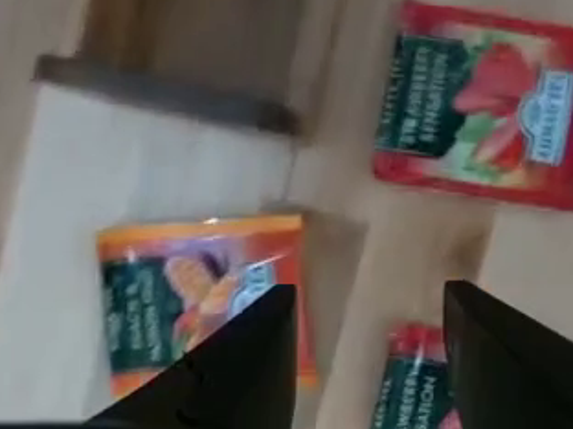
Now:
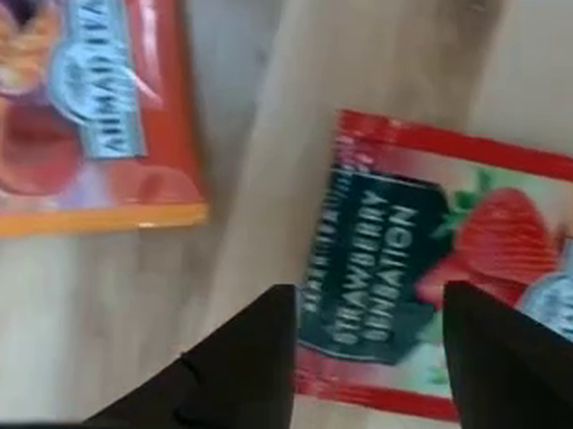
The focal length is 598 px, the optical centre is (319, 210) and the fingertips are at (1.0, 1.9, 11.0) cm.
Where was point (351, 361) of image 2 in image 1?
out of view
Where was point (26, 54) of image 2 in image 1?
[217, 295]
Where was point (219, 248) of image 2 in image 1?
[319, 406]
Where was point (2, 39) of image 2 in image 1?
[204, 287]
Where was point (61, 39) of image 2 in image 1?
[238, 288]
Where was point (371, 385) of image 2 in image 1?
out of view
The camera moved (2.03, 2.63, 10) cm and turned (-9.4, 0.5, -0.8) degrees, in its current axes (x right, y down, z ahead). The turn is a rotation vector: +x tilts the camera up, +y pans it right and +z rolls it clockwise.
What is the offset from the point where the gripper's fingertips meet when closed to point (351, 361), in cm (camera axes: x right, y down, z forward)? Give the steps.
Match in image 1: out of view, so can't triangulate
Depth by eye ≈ 13.7 cm
Right of the camera = (x − centre x) × depth / focal length = (351 − 319) × 13.7 / 598 = 0.7 cm
Down from the camera = (y − centre y) × depth / focal length = (361 − 210) × 13.7 / 598 = 3.5 cm
Offset = (right, down, depth) − fingertips = (0.7, 3.5, 13.7) − (1.0, 1.9, 11.0) = (-0.3, 1.6, 2.7) cm
Between the fingers? no
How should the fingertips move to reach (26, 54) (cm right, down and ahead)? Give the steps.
Match in image 1: (217, 295)
Lens distortion: small
Corrected for the turn = (217, 295) rotated by (9.4, -0.5, 0.8) degrees = (212, 195)
Shift in x = 212 − 26 = 186 px
Pixels from centre = 212 − 319 = -107 px
Depth = (focal length × move right − pixels from centre × move ahead) / shift = (598 × 2.03 − (-107) × 10) / 186 = (1213.94 − (-1070)) / 186 = 2283.94 / 186 = 12.3 cm
Right of the camera = (x − centre x) × depth / focal length = (26 − 319) × 12.3 / 598 = -6.0 cm
Down from the camera = (y − centre y) × depth / focal length = (54 − 210) × 12.3 / 598 = -3.2 cm
Offset = (right, down, depth) − fingertips = (-6.0, -3.2, 12.3) − (1.0, 1.9, 11.0) = (-7.0, -5.1, 1.3) cm
Between the fingers? no
